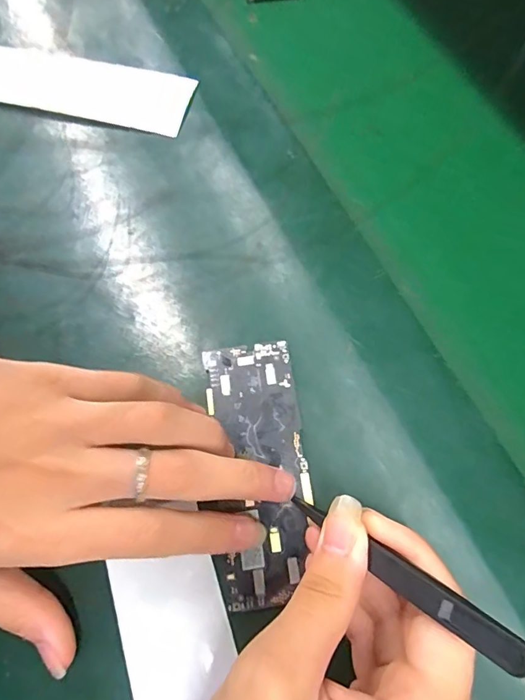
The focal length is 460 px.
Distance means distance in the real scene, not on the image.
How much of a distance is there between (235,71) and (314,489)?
27.6cm

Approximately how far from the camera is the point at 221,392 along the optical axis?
0.237m

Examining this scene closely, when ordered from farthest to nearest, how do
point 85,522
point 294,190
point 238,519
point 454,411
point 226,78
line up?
1. point 226,78
2. point 294,190
3. point 454,411
4. point 238,519
5. point 85,522

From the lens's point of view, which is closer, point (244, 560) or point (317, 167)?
point (244, 560)

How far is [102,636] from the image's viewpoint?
199mm

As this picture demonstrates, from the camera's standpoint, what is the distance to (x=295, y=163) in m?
0.284

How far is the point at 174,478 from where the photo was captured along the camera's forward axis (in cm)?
18.4

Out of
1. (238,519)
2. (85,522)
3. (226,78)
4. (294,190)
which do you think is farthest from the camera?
(226,78)

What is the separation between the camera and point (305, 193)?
0.278m

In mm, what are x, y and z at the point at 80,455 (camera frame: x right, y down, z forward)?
(-71, 41, 179)

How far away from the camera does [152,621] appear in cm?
20.4

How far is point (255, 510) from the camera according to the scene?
0.213 meters

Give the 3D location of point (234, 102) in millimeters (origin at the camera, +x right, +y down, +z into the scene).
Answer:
(-18, -160, 307)

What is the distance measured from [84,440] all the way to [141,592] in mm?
81

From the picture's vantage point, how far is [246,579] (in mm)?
202

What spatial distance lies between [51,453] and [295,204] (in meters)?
0.188

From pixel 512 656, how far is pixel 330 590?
0.188ft

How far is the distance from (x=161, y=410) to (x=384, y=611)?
122mm

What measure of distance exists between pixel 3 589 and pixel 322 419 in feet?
0.507

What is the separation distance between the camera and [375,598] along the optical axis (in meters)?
0.179

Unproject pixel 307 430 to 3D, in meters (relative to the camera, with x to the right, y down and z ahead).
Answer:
(0.022, 0.040, 0.226)

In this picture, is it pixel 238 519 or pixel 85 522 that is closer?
pixel 85 522

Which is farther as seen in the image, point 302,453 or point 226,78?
point 226,78
